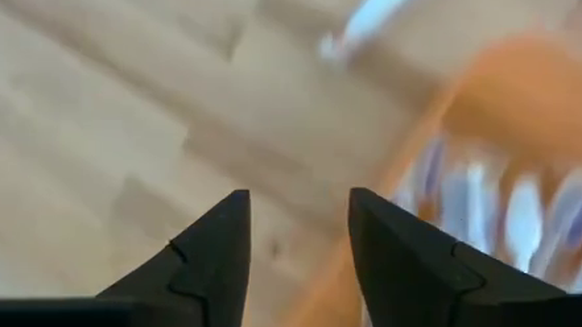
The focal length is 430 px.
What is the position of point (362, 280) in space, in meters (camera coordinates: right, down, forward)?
(0.016, 0.026, 0.100)

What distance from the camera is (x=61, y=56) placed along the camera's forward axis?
236 millimetres

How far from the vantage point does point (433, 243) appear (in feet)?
0.253

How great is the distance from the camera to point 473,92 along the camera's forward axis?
0.206 meters

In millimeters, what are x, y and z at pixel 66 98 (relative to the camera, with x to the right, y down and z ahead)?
(-130, -38, 240)

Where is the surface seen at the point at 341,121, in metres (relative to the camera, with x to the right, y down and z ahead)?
(0.025, -0.021, 0.219)

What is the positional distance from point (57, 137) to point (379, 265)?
0.736 ft

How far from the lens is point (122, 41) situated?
0.228m

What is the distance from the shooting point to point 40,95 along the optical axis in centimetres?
24.3

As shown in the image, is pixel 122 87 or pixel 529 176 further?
pixel 122 87

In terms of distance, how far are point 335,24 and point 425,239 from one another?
15.4 centimetres

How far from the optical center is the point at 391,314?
3.32 inches

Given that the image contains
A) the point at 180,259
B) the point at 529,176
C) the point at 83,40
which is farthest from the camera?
the point at 83,40

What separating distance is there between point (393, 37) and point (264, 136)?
8.1 centimetres

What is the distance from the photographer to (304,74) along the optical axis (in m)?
0.217

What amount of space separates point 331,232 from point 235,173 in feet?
0.197

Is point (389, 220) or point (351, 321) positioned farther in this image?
point (351, 321)

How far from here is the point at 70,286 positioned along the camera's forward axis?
0.871 feet

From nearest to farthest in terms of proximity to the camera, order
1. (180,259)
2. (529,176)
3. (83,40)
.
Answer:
1. (180,259)
2. (529,176)
3. (83,40)

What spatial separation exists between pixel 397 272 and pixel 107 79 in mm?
207

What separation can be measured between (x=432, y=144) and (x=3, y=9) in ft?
0.819

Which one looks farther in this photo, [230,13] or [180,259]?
[230,13]

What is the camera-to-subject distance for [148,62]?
0.749 ft
